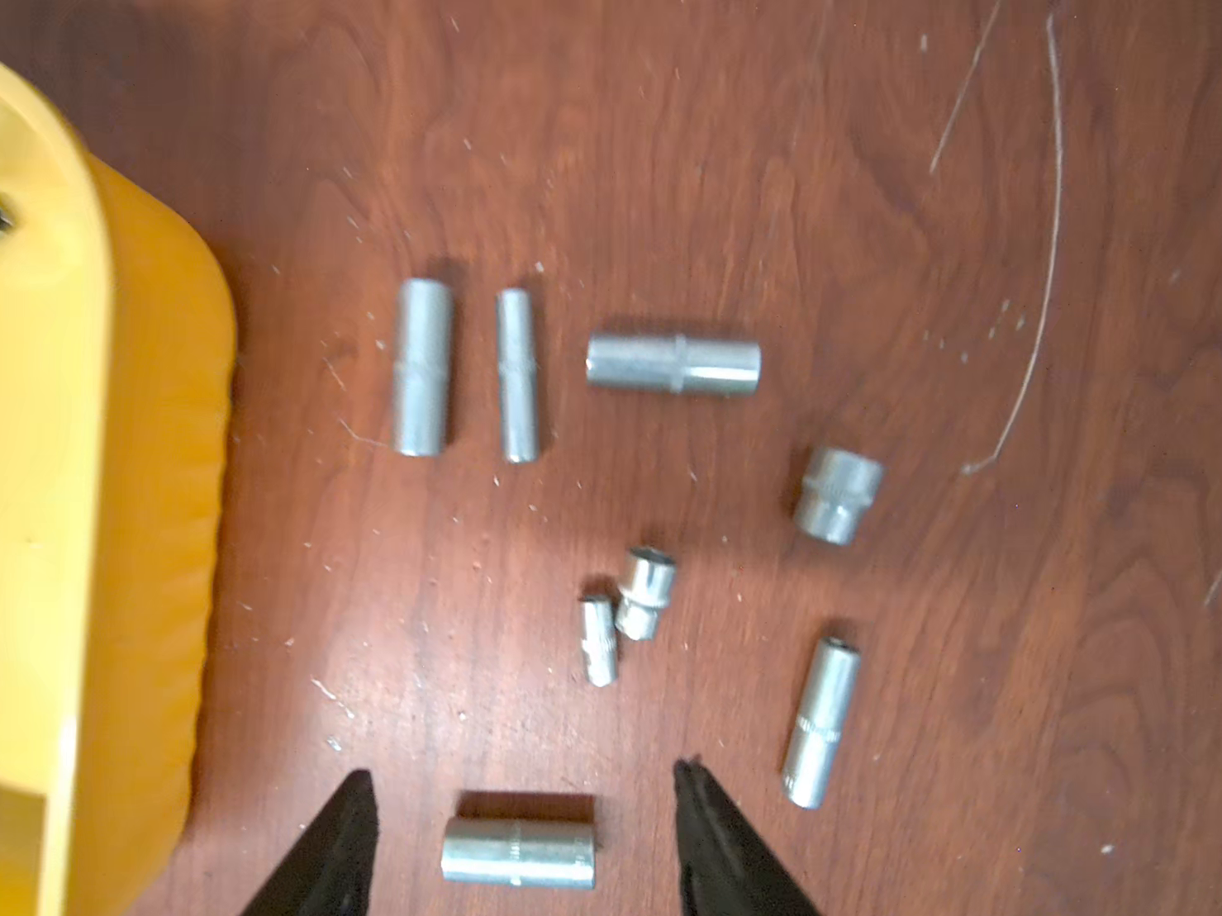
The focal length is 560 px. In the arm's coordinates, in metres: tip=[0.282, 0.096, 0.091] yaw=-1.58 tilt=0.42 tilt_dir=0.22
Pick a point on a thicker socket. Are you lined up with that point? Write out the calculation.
Thicker socket: pixel (519, 851)
Where the gripper would land: (568, 643)
Offset right in the image ≈ -0.013 m
Offset up in the image ≈ -0.057 m
Image right, in the arm's axes = (cos(yaw), sin(yaw)) = (cos(-1.58), sin(-1.58)) = (-0.009, -1.000)
Image up, in the arm's axes = (-sin(yaw), cos(yaw)) = (1.000, -0.009)
Move = offset right * image right + offset up * image up = -0.013 * (-0.009, -1.000) + (-0.057) * (1.000, -0.009) = (-0.057, 0.014) m
Target = tip + move = (0.282, 0.096) + (-0.057, 0.014) = (0.225, 0.110) m
Length of the move = sqrt((-0.057)^2 + 0.014^2) = 0.059 m
Lined up (within 0.02 m)? 0.059 >= 0.02, so no
